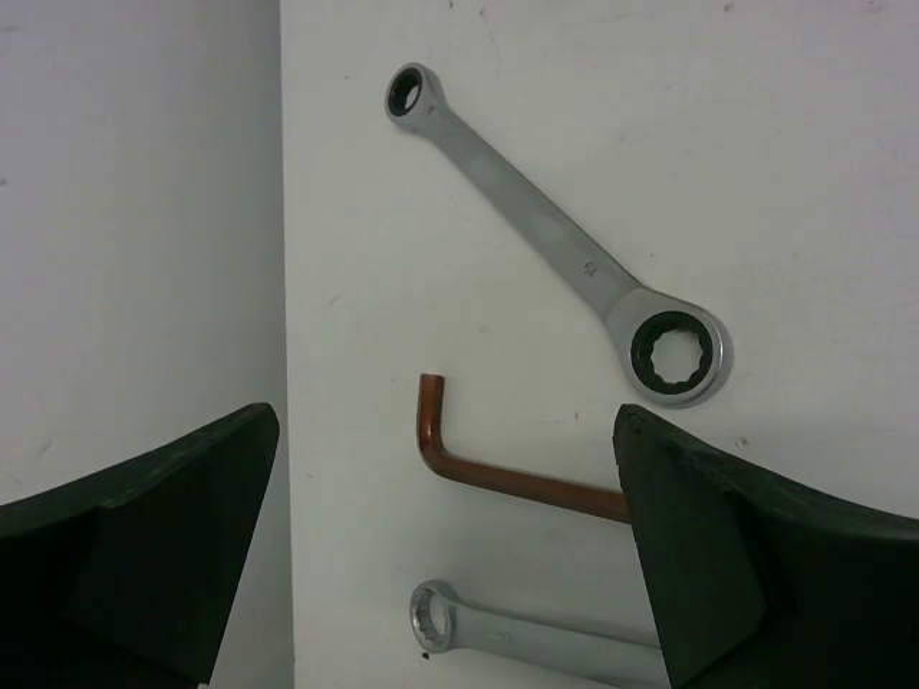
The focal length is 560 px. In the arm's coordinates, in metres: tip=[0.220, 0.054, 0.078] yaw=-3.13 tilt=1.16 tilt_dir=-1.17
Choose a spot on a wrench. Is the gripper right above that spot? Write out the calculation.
Wrench: pixel (559, 259)
Where the gripper would land: (597, 416)
Gap right in the image ≈ -0.010 m
Gap up in the image ≈ 0.063 m
Image right, in the arm's axes = (cos(yaw), sin(yaw)) = (cos(-3.13), sin(-3.13)) = (-1.000, -0.012)
Image up, in the arm's axes = (-sin(yaw), cos(yaw)) = (0.012, -1.000)
Move = gap right × image right + gap up × image up = -0.010 × (-1.000, -0.012) + 0.063 × (0.012, -1.000) = (0.011, -0.063) m
Target = tip + move = (0.220, 0.054) + (0.011, -0.063) = (0.231, -0.009) m
Distance to move = √(0.011² + (-0.063)²) = 0.064 m
Lined up (within 0.02 m)? 0.064 ≥ 0.02, so no
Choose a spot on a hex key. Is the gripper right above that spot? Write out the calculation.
Hex key: pixel (496, 474)
Where the gripper would land: (597, 416)
Gap right in the image ≈ -0.044 m
Gap up in the image ≈ -0.022 m
Image right, in the arm's axes = (cos(yaw), sin(yaw)) = (cos(-3.13), sin(-3.13)) = (-1.000, -0.012)
Image up, in the arm's axes = (-sin(yaw), cos(yaw)) = (0.012, -1.000)
Move = gap right × image right + gap up × image up = -0.044 × (-1.000, -0.012) + (-0.022) × (0.012, -1.000) = (0.044, 0.023) m
Target = tip + move = (0.220, 0.054) + (0.044, 0.023) = (0.264, 0.077) m
Distance to move = √(0.044² + 0.023²) = 0.050 m
Lined up (within 0.02 m)? 0.050 ≥ 0.02, so no
